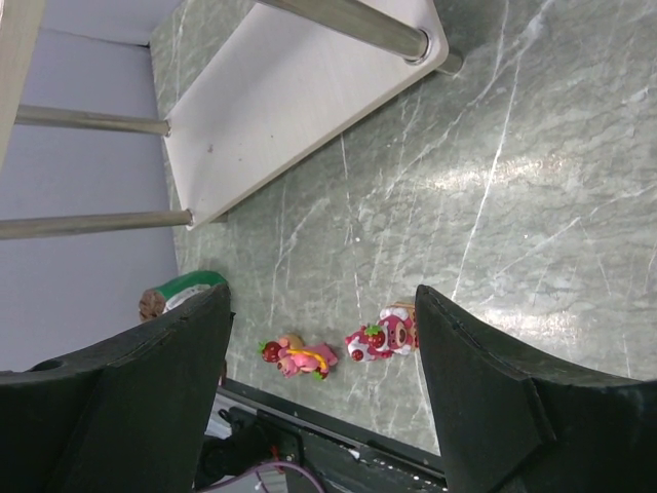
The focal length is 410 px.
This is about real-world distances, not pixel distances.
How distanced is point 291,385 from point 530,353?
0.60 meters

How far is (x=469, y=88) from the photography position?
1.281ft

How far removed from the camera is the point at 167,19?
0.77 metres

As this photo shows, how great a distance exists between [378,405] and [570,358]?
0.25 metres

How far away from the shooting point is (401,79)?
367 millimetres

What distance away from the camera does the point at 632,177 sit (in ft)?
1.02

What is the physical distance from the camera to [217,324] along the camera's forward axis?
0.432 feet

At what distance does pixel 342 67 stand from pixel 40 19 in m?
0.27

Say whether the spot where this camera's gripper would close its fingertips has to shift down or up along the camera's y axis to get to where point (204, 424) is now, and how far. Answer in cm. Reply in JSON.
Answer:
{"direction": "down", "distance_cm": 3.6}

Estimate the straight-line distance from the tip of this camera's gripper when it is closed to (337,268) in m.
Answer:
0.39

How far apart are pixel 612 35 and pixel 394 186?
0.23 m

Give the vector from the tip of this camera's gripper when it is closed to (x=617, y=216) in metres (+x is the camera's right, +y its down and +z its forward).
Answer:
(0.231, -0.041, 0.171)

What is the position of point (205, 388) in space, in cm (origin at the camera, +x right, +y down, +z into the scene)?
(-3.9, 4.3, 12.0)

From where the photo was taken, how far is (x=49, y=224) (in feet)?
1.64

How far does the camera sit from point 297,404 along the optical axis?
63.6 centimetres

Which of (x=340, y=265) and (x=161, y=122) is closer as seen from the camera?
(x=340, y=265)

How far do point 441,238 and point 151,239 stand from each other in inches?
26.05

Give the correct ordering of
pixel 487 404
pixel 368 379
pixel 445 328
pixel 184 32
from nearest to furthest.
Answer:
pixel 487 404 → pixel 445 328 → pixel 368 379 → pixel 184 32

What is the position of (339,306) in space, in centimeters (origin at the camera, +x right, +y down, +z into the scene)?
(0.4, 8.4, 54.6)

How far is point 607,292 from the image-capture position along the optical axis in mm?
332

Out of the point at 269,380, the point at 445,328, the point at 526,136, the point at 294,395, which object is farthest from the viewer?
the point at 269,380

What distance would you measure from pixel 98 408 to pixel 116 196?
2.806 feet

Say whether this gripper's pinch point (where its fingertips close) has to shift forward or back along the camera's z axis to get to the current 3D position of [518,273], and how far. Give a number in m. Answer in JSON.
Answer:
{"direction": "forward", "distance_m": 0.230}

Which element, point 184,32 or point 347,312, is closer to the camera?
point 347,312

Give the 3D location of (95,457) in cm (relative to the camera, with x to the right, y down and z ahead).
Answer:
(-4.1, 3.7, 6.9)

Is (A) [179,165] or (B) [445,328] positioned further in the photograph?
(A) [179,165]

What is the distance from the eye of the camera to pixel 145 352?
0.09m
